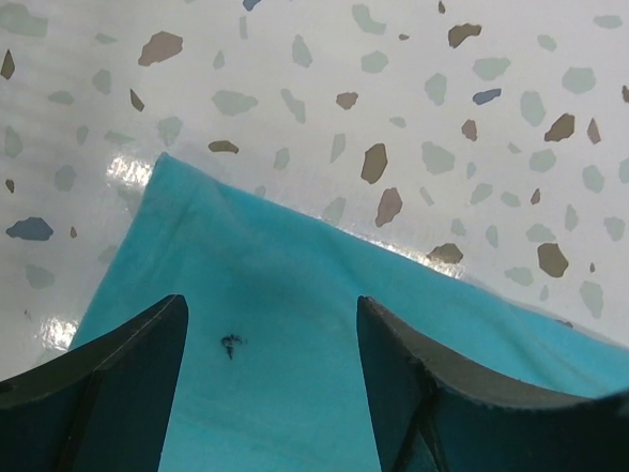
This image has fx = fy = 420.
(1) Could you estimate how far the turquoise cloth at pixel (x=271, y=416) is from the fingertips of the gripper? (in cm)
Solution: 9.1 cm
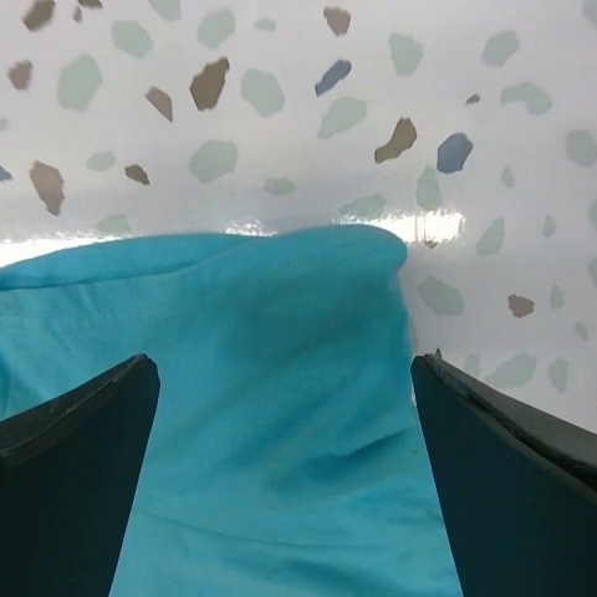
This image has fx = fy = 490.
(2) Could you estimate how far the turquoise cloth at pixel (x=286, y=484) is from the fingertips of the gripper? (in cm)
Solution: 8.2 cm
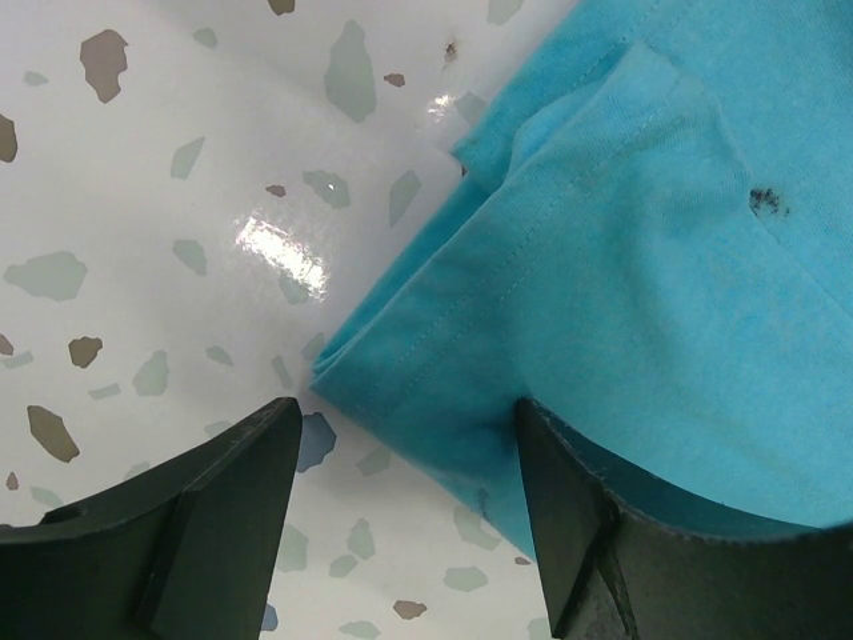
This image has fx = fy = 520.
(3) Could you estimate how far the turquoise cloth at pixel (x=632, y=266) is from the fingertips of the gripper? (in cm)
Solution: 7.3 cm
